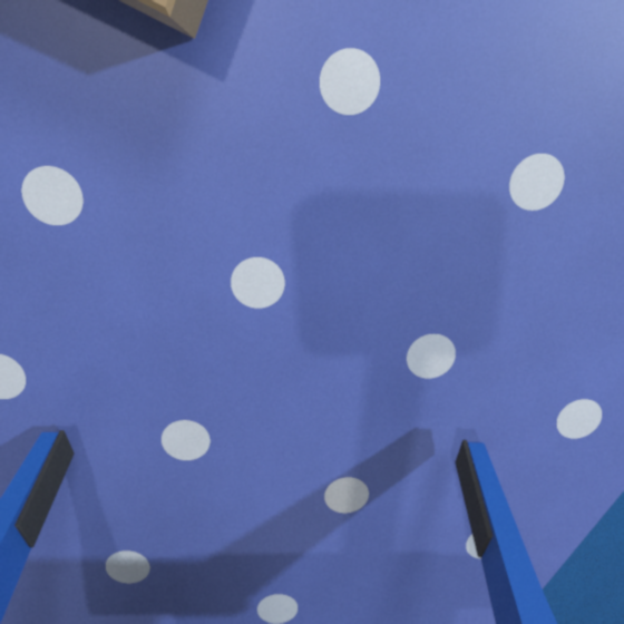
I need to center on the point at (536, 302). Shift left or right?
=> The answer is right.
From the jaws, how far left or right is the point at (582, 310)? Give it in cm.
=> 8.3 cm to the right, more or less.
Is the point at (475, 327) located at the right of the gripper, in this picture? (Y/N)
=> Y.
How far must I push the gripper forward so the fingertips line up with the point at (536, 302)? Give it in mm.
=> Looks like 23 mm.
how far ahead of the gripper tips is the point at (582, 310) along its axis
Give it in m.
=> 0.023 m along the approach axis.
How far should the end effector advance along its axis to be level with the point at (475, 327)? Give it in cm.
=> Close to 2.0 cm.
